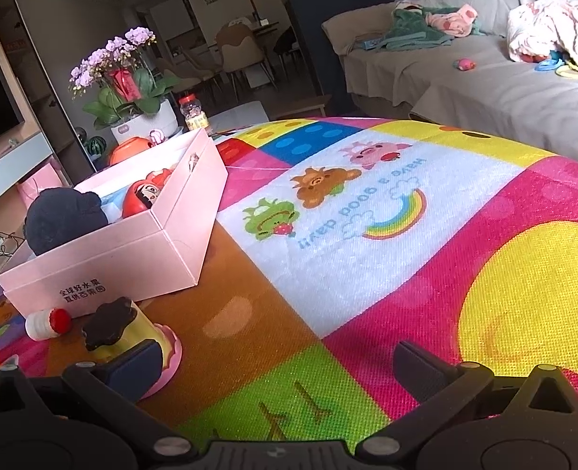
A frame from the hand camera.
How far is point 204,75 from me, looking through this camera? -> It's roughly 402.0 centimeters from the lens.
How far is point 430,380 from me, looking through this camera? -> It's roughly 9.3 centimeters from the lens.
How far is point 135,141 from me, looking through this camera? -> It's roughly 91.5 centimeters from the lens.
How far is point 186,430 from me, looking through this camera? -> It's roughly 15.1 centimeters from the lens.
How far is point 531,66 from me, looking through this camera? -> It's roughly 68.2 centimeters from the lens.
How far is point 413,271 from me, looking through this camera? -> It's roughly 19.0 centimeters from the lens.
